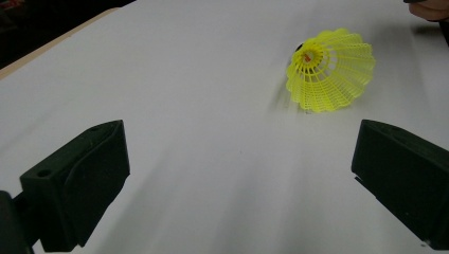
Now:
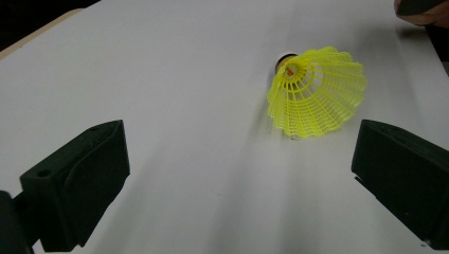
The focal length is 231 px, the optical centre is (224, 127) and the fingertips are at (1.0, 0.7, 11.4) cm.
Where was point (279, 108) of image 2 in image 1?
[296, 86]
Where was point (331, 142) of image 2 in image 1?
[342, 117]
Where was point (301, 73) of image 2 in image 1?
[317, 59]
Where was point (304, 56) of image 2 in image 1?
[320, 40]
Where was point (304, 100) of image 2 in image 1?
[319, 82]
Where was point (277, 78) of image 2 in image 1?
[296, 60]
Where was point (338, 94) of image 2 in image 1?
[350, 75]
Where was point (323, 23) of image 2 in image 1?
[341, 20]
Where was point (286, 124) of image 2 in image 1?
[302, 100]
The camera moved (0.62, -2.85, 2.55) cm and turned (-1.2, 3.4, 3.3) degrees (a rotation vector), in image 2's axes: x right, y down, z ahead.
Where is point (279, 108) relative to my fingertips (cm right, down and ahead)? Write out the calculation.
Same point in image 1: (296, 86)
Lens distortion: small
Without the rotation = (296, 86) rotated by (1.2, -3.4, -3.3) degrees = (279, 78)
Shift in y = 78 - 108 = -30 px
Pixels from centre = 78 - 127 = -49 px
Depth = (focal length · move down - pixels from centre · move ahead) / shift = (231 · (-2.85) - (-49) · 2.55) / (-30) = (-658.35 - (-124.95)) / (-30) = -533.4 / (-30) = 17.8 cm
Right of the camera = (x - centre x) · depth / focal length = (279 - 224) · 17.8 / 231 = 4.2 cm
Down from the camera = (y - centre y) · depth / focal length = (108 - 127) · 17.8 / 231 = -1.5 cm
Offset = (right, down, depth) - fingertips = (4.2, -1.5, 17.8) - (1.0, 0.7, 11.4) = (3.2, -2.2, 6.4) cm
Between the fingers? no
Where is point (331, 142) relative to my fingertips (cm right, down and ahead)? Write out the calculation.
Same point in image 1: (342, 117)
Lens distortion: small
Without the rotation = (342, 117) rotated by (1.2, -3.4, -3.3) degrees = (324, 106)
Shift in y = 106 - 142 = -36 px
Pixels from centre = 106 - 127 = -21 px
Depth = (focal length · move down - pixels from centre · move ahead) / shift = (231 · (-2.85) - (-21) · 2.55) / (-36) = (-658.35 - (-53.55)) / (-36) = -604.8 / (-36) = 16.8 cm
Right of the camera = (x - centre x) · depth / focal length = (331 - 224) · 16.8 / 231 = 7.8 cm
Down from the camera = (y - centre y) · depth / focal length = (142 - 127) · 16.8 / 231 = 1.1 cm
Offset = (right, down, depth) - fingertips = (7.8, 1.1, 16.8) - (1.0, 0.7, 11.4) = (6.8, 0.4, 5.4) cm
Between the fingers? no
